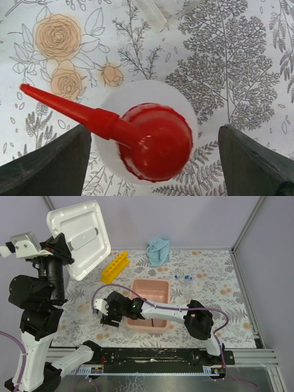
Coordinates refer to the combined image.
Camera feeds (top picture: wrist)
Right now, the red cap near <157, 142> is 3.4 centimeters from the gripper tips.
